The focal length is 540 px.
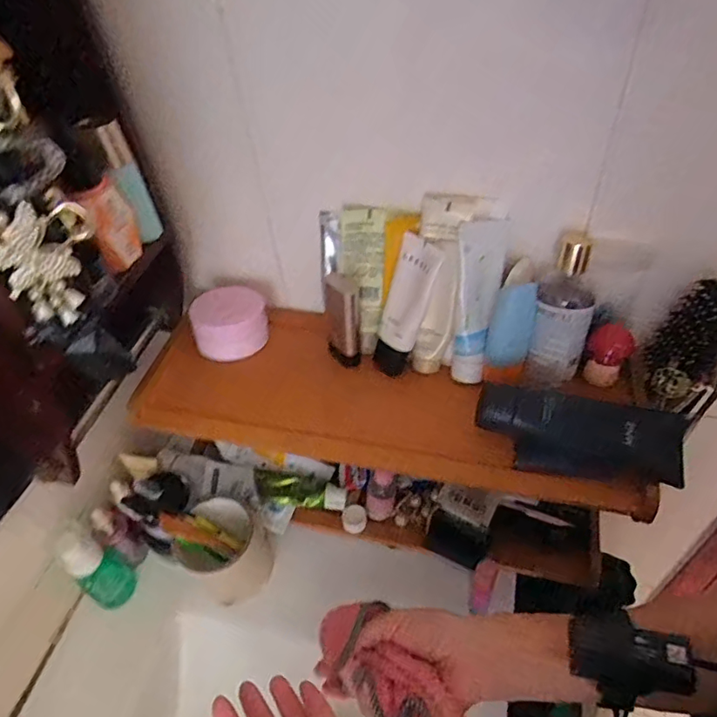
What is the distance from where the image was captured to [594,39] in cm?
38.3

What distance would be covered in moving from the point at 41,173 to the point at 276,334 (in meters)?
0.332

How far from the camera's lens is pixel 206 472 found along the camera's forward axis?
0.613 meters

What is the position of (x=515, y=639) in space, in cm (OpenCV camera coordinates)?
(11.3, 20.3, 37.9)

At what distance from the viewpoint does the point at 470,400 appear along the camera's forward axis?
525 millimetres

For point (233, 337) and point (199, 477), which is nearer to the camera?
point (233, 337)

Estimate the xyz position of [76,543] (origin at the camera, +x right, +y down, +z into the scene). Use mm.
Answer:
(-275, 181, 510)

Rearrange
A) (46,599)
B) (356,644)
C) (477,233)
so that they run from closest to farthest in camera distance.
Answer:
1. (356,644)
2. (477,233)
3. (46,599)

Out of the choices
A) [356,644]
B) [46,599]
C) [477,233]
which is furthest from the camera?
[46,599]

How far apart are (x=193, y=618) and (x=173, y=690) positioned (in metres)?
0.074

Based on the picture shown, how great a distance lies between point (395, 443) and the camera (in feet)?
1.631

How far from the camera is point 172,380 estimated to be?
55.8 cm

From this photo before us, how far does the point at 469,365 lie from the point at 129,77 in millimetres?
398

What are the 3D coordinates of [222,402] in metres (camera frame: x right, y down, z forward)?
(-0.139, 0.047, 0.547)

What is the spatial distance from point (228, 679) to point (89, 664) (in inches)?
5.67

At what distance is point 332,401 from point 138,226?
0.236m

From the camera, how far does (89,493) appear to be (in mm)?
561

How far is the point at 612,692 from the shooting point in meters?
0.332

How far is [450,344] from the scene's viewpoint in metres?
0.525

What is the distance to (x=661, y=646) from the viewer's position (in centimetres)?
32.3

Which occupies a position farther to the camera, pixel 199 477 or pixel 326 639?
pixel 199 477

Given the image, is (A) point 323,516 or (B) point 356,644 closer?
(B) point 356,644

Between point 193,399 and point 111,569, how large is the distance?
207mm
